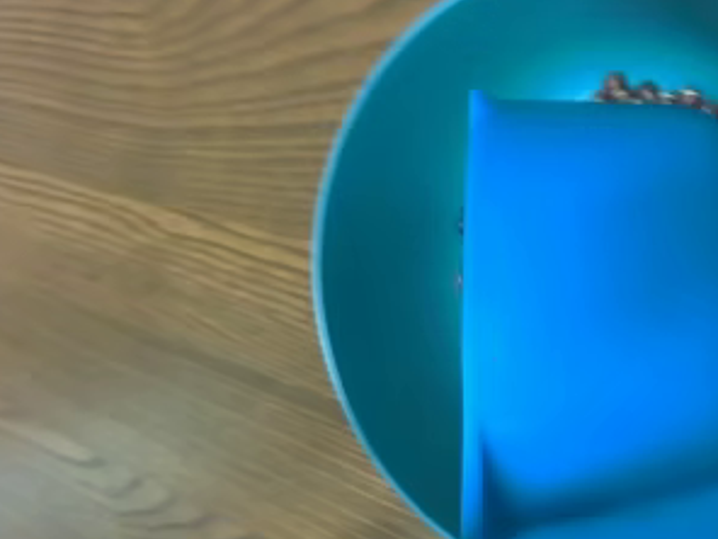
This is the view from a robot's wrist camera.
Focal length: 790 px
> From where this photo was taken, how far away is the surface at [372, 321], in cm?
25.8
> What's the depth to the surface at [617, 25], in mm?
220
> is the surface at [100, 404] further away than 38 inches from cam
no
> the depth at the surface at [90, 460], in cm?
50.9
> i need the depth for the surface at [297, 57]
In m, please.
0.383
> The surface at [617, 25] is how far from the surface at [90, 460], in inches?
16.4
